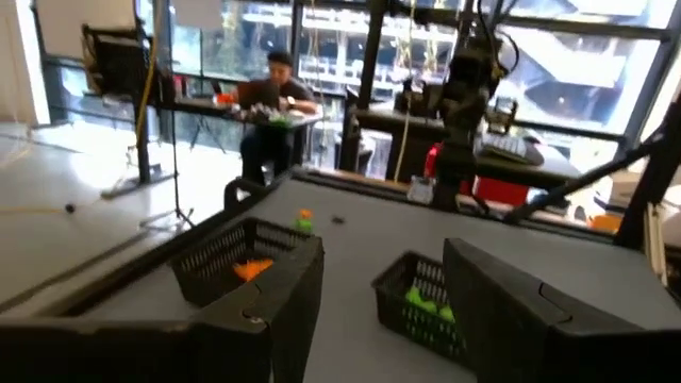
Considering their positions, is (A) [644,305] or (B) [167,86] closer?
(A) [644,305]

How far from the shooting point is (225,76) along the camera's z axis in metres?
3.518

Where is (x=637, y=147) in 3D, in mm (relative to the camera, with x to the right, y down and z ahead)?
(555, -90, 643)

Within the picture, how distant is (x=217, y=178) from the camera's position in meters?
3.104

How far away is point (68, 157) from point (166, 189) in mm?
1245

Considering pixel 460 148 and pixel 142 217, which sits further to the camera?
pixel 142 217

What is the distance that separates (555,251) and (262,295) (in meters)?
0.726

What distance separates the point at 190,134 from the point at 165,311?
11.468 ft

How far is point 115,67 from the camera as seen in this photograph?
81.70 inches

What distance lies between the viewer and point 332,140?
3093 mm

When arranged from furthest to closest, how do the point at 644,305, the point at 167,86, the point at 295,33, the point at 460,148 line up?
the point at 295,33 → the point at 167,86 → the point at 460,148 → the point at 644,305

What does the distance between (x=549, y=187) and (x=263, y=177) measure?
2165 millimetres

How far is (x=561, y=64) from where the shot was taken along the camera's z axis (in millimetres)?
3218

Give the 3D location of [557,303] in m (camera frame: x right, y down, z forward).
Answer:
(0.040, 0.020, 0.064)

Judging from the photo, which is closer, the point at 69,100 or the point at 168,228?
the point at 168,228

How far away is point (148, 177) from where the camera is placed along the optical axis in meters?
2.833

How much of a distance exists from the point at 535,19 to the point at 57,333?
3989mm

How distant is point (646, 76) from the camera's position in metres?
3.089

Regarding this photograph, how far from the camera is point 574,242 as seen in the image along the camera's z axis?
0.707 meters

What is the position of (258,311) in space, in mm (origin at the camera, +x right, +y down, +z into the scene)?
(-15, 21, 61)

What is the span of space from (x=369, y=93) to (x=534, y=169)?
0.601 metres

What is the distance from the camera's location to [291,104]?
2549mm

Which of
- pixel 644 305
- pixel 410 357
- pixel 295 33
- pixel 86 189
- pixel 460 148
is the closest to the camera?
pixel 410 357
